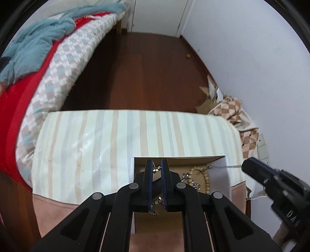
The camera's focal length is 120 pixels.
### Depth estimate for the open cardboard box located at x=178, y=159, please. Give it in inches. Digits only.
7.7

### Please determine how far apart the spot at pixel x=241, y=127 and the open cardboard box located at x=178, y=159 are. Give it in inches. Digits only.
26.1

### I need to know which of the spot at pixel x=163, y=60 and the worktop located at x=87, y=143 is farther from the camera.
spot at pixel x=163, y=60

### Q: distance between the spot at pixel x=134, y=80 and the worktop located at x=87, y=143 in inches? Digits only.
33.7

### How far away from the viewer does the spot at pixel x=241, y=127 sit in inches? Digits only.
24.2

